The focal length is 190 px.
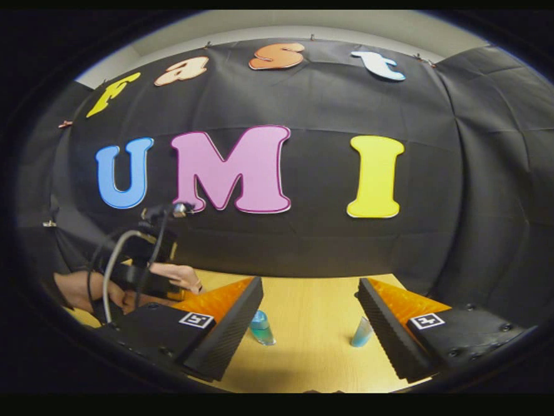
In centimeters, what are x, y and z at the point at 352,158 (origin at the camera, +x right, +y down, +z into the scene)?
(19.2, -15.1, 45.4)

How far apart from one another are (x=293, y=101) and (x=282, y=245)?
0.468m

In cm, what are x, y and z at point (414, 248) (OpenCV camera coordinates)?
(46.7, 15.6, 50.8)

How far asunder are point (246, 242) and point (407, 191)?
517 millimetres

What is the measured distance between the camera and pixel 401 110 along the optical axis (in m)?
0.393

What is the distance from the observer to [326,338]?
298 mm

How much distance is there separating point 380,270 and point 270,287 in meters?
0.380

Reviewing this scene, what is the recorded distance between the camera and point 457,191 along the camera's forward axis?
1.406 feet

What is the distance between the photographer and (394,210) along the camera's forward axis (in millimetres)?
479

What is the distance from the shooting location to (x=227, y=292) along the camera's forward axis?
0.114 meters

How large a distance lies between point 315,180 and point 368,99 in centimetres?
32.2

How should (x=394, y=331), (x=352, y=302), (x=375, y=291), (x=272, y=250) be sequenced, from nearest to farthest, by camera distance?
1. (x=394, y=331)
2. (x=375, y=291)
3. (x=352, y=302)
4. (x=272, y=250)

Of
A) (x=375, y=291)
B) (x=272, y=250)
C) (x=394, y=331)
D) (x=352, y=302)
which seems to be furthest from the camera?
(x=272, y=250)

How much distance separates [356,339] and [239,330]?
309 mm

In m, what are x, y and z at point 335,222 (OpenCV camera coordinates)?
(0.163, 0.044, 0.511)

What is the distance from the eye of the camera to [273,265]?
1.916ft

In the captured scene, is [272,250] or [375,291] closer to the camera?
[375,291]

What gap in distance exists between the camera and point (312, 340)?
297mm

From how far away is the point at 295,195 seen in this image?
0.499m

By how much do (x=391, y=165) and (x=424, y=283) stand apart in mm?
590

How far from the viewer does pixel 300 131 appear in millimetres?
450

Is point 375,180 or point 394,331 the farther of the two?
point 375,180

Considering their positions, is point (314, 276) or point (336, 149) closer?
point (336, 149)
